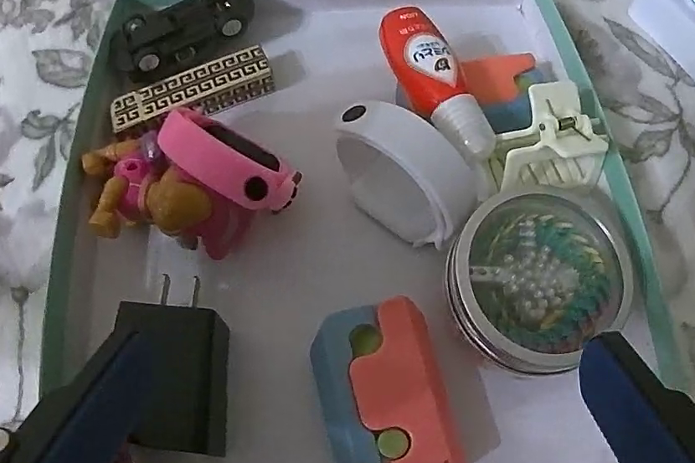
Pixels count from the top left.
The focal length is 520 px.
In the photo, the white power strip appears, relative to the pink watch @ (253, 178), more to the right.
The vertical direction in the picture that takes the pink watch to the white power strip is up.
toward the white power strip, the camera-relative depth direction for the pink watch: farther
